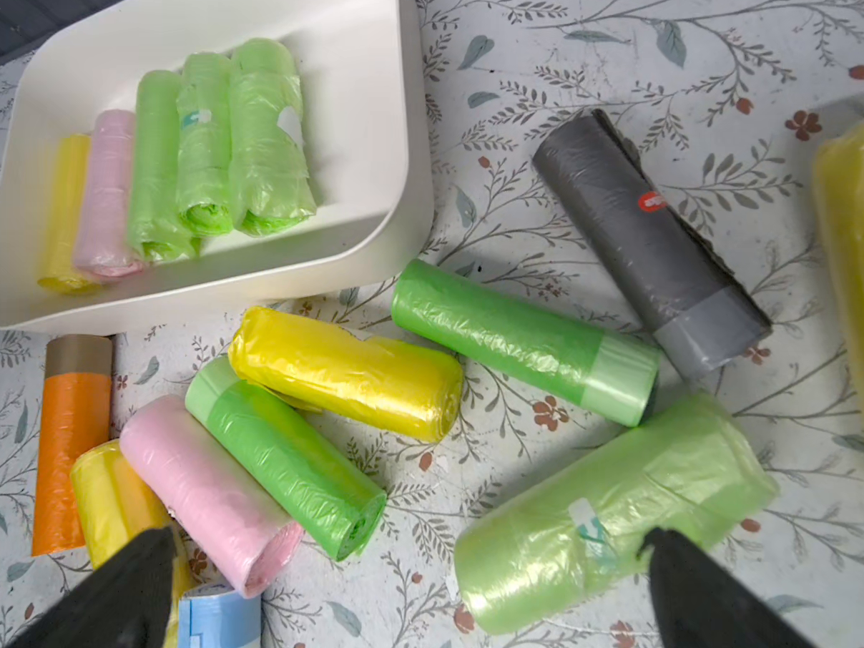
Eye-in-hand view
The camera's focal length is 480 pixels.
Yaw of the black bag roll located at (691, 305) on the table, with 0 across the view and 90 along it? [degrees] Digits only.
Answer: 63
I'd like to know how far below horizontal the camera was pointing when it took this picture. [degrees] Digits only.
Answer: 69
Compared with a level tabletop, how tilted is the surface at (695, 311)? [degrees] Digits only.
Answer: 8
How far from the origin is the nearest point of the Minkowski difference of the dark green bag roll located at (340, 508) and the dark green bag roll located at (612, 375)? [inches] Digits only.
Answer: 3.1
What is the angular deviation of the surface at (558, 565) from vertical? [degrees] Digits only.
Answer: 88
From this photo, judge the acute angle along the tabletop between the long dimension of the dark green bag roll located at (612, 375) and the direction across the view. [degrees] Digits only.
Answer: 24
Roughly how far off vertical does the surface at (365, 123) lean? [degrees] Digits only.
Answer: 89
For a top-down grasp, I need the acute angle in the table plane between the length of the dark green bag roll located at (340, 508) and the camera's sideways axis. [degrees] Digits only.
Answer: 34
